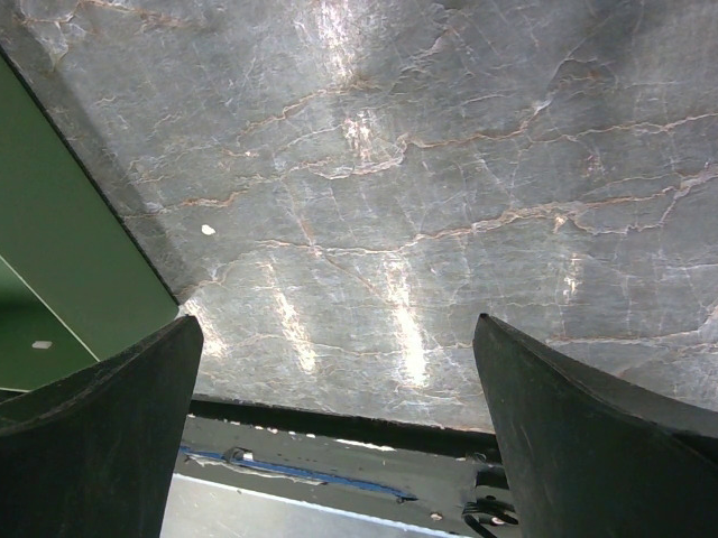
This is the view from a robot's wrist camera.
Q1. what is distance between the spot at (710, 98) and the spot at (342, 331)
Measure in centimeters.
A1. Around 18.1 centimeters

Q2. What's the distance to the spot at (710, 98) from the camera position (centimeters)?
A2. Around 14.2 centimeters

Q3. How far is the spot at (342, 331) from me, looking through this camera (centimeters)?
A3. Around 25.9 centimeters

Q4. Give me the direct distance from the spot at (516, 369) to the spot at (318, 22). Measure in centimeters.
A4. Around 12.3 centimeters

